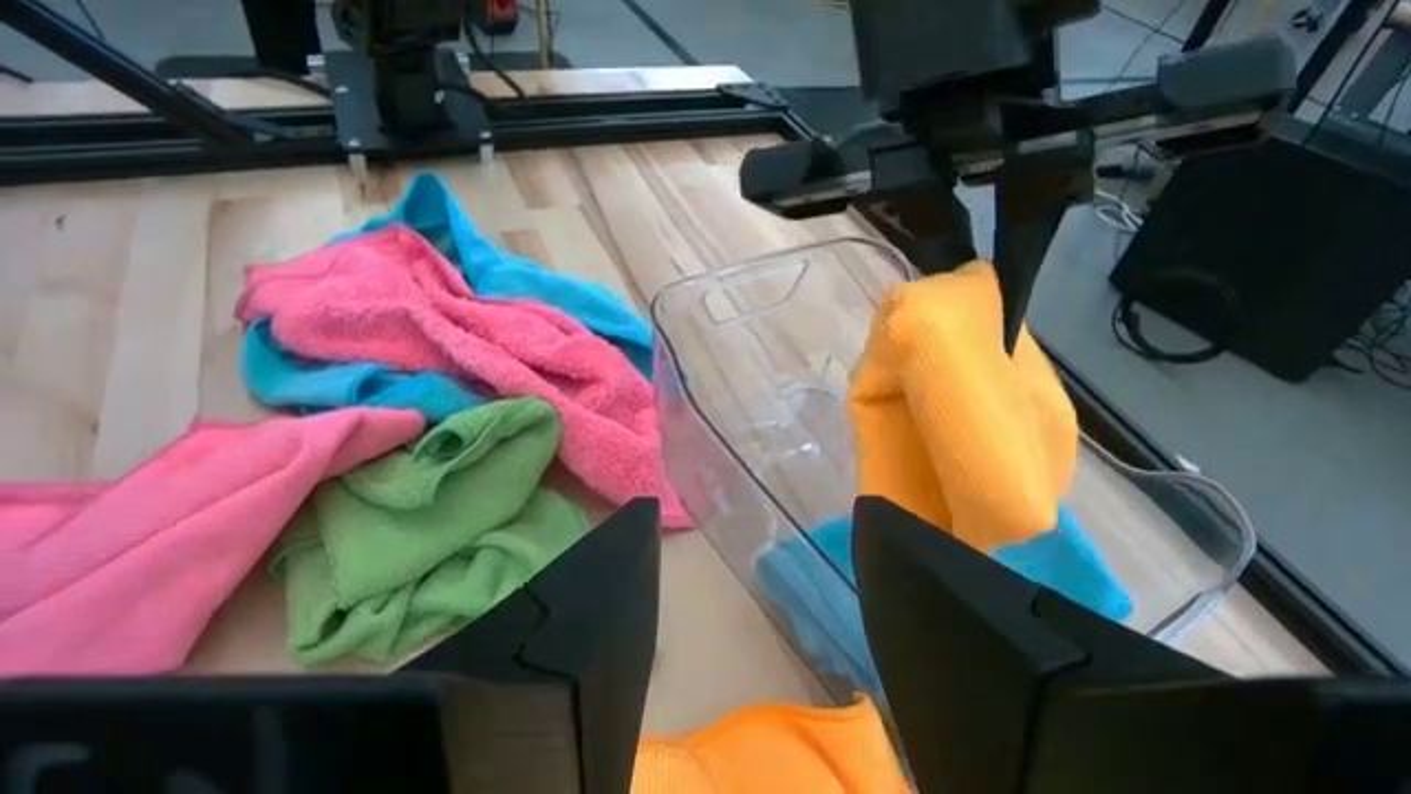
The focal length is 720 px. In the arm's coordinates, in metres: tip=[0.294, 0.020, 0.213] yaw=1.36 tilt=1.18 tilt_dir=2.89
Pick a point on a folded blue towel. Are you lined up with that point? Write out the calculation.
Folded blue towel: pixel (1081, 578)
Spot straight below the gripper: below the picture
Error right in the picture ≈ 0.196 m
Error up in the picture ≈ 0.127 m
Picture right, in the arm's axes = (cos(yaw), sin(yaw)) = (cos(1.36), sin(1.36)) = (0.209, 0.978)
Picture up, in the arm's axes = (-sin(yaw), cos(yaw)) = (-0.978, 0.209)
Move = error right · picture right + error up · picture up = 0.196 · (0.209, 0.978) + 0.127 · (-0.978, 0.209) = (-0.083, 0.218) m
Target = tip + move = (0.294, 0.020) + (-0.083, 0.218) = (0.211, 0.238) m
Length of the move = √((-0.083)² + 0.218²) = 0.233 m
Lined up (within 0.02 m)? 0.233 ≥ 0.02, so no
